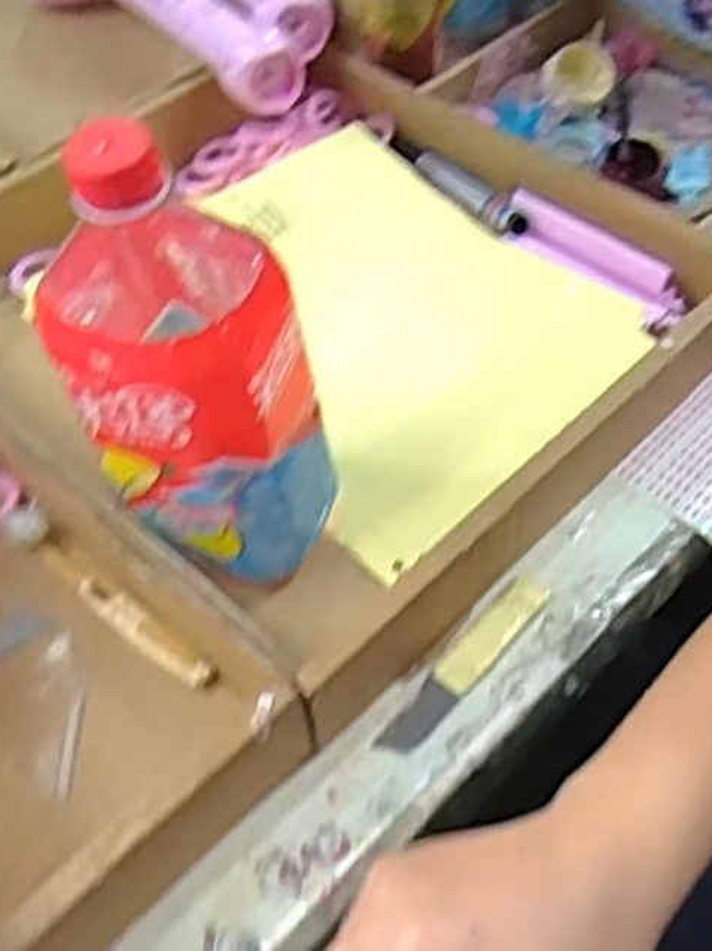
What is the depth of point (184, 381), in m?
0.385
